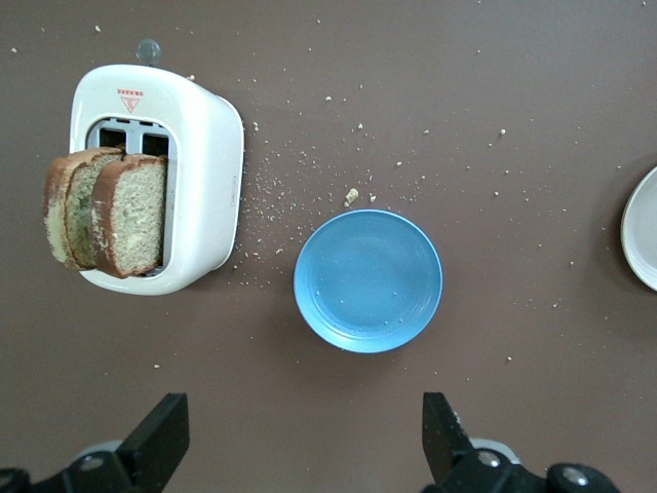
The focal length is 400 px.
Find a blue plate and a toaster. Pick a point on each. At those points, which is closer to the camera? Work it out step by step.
Blue plate: pixel (369, 281), depth ~ 55.1 cm
Toaster: pixel (199, 184), depth ~ 39.0 cm
Comparison: 39.0 < 55.1
Closer to the camera: toaster
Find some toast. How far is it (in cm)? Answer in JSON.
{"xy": [107, 211], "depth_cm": 31.3}
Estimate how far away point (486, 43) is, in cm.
49.6
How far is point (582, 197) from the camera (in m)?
0.526
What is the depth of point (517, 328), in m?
0.562
